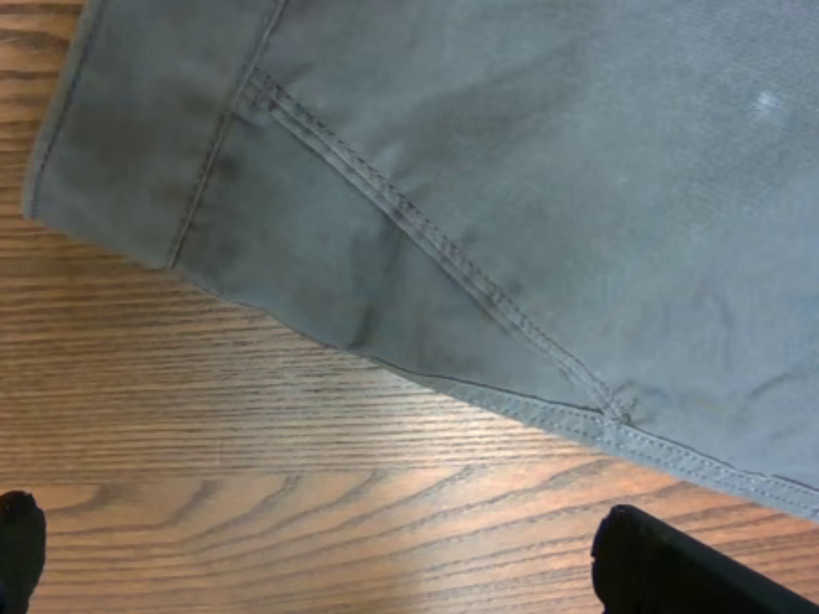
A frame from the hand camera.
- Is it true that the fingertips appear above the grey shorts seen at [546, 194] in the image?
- no
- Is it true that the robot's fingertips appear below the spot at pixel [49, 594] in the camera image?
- no
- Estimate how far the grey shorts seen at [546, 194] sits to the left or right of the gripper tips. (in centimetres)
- 6.3 centimeters right
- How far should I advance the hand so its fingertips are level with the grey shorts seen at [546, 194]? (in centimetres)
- 9.1 centimeters
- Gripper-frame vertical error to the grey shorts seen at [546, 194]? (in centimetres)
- 3.2 centimeters up
